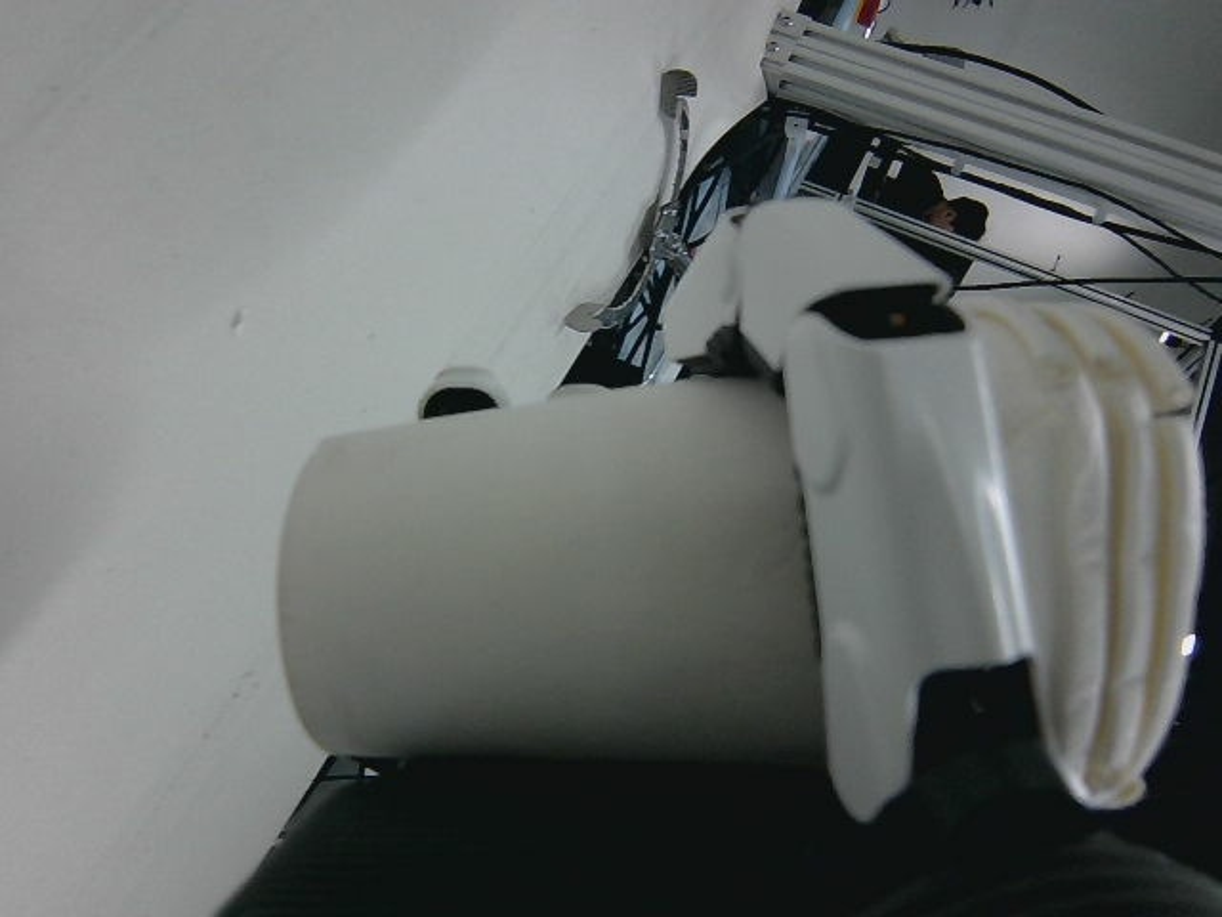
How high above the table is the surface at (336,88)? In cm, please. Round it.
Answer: It's 0 cm up.
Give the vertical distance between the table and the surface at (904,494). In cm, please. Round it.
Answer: It's 19 cm up.
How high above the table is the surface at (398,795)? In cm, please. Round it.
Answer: Its height is 15 cm.
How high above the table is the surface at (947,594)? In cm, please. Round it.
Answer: Its height is 19 cm.
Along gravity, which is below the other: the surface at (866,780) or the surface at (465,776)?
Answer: It's the surface at (465,776).
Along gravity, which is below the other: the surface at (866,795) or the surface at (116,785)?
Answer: The surface at (116,785) is lower.
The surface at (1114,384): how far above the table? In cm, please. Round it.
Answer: It's 20 cm up.
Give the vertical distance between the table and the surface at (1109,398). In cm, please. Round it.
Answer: It's 20 cm up.
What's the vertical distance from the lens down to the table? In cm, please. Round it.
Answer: The camera is at 18 cm.
